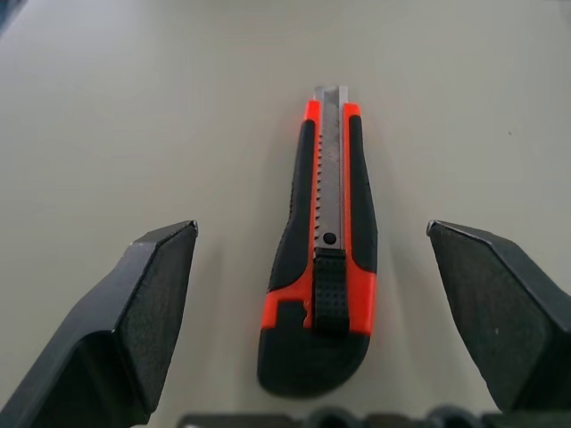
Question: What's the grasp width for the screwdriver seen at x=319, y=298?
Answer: 1.2 inches

